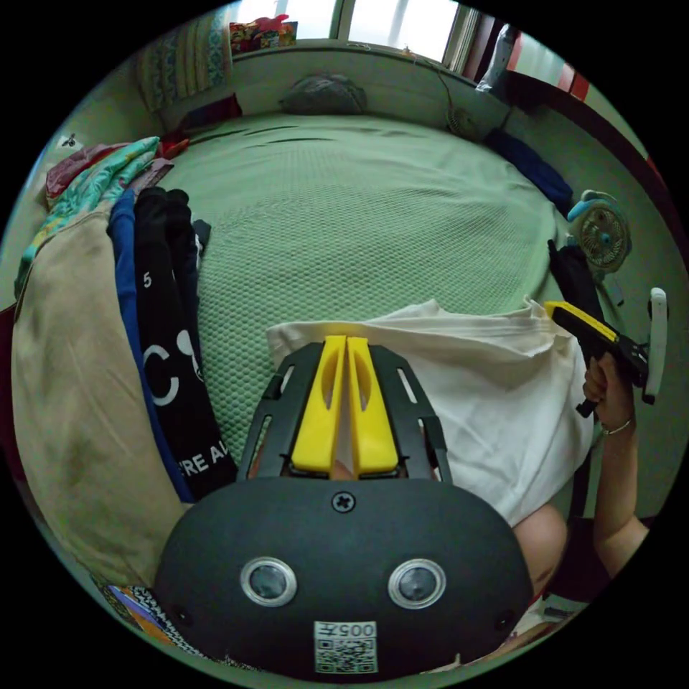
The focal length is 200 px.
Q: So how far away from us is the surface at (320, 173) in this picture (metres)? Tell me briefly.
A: In camera coordinates, the surface at (320, 173) has a depth of 0.328 metres.
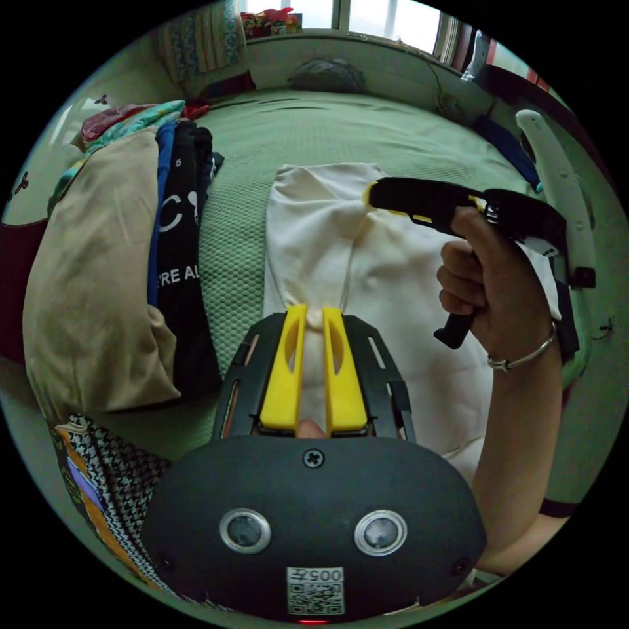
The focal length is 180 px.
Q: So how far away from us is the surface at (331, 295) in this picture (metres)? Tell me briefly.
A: In camera coordinates, the surface at (331, 295) has a depth of 0.223 metres.
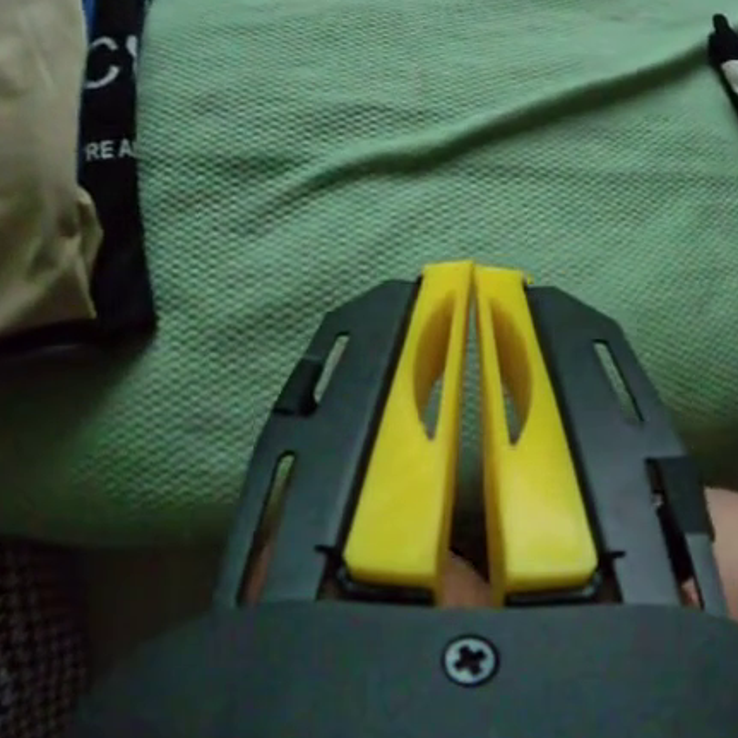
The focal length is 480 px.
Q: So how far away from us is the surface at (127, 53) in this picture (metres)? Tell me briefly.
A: In camera coordinates, the surface at (127, 53) has a depth of 0.323 metres.
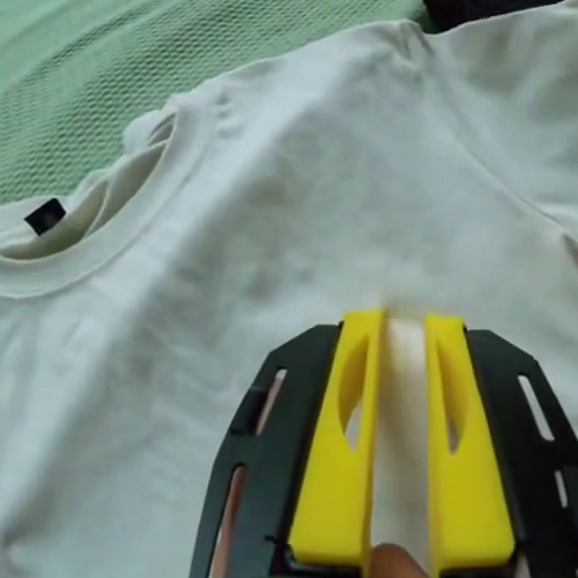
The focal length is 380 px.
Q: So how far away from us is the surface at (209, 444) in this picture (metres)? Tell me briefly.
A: In camera coordinates, the surface at (209, 444) has a depth of 0.193 metres.
